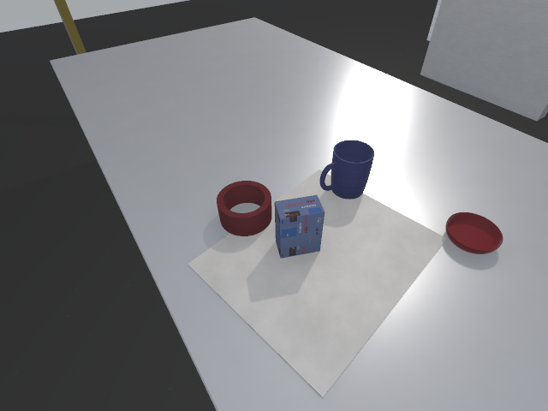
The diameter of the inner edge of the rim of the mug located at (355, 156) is 7.2 centimeters.
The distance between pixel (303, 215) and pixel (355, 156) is 23.8 centimeters.
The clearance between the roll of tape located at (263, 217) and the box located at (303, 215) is 3.4 centimeters.
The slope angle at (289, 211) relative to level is 0 deg.
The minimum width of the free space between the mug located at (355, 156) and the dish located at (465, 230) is 15.7 centimeters.
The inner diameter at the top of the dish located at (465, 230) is 8.5 centimeters.
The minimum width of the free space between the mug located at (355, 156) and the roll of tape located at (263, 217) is 9.8 centimeters.
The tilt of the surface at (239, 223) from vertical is 0 deg.
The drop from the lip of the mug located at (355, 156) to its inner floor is 8.5 centimeters.
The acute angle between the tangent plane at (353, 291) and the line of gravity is 90 deg.
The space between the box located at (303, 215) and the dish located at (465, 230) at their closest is 22.1 centimeters.
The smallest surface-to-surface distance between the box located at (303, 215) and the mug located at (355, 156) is 8.9 centimeters.
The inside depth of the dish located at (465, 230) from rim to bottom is 1.7 centimeters.
